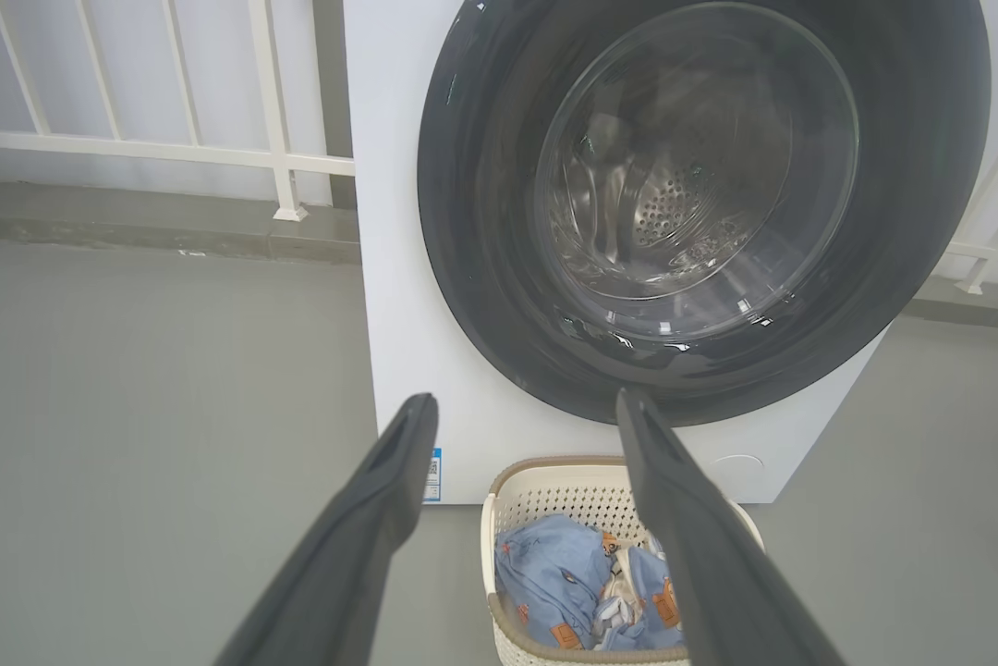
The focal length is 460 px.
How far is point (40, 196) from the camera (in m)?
1.099
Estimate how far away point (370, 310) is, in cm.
43.8
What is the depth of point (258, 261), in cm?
113.7
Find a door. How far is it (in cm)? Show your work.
Pixel: (466, 232)
Edge pixels: (419, 212), (962, 212)
Size in pixels = 962 - 419 = 543 px
Physical size ≈ 46.9 cm
Distance = focal length · physical size / size in pixels = 460 · 46.9 / 543 = 39.7 cm
